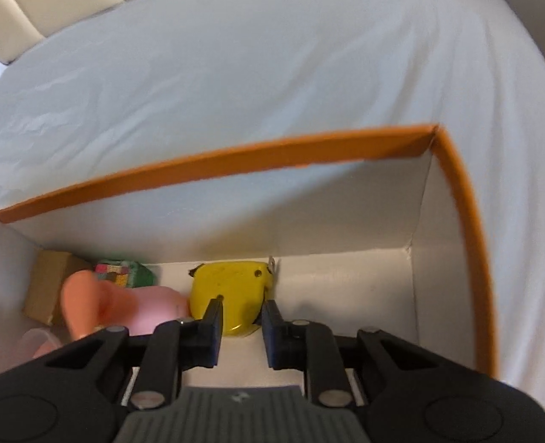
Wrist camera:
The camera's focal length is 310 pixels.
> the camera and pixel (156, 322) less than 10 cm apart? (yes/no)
No.
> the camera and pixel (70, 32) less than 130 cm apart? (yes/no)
Yes.
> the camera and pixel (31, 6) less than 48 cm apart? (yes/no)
No.
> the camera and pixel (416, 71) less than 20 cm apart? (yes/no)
No.
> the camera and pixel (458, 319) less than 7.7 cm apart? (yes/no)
No.
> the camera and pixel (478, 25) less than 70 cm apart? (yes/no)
Yes.
